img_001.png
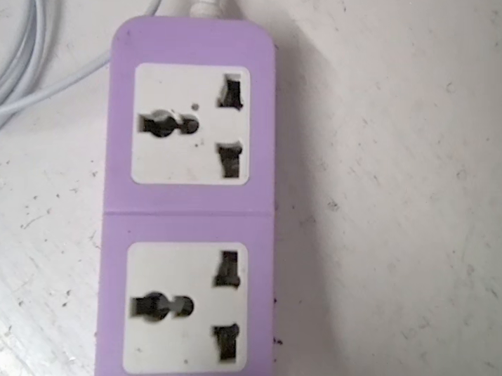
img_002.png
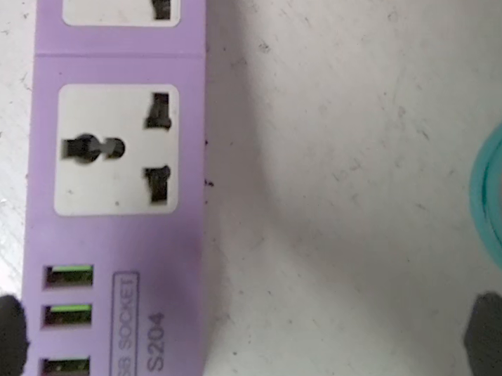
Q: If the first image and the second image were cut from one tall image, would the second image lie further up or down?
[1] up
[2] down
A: 2
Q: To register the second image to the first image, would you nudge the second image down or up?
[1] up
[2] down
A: 2
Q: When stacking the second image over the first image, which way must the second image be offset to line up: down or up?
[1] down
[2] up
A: 1
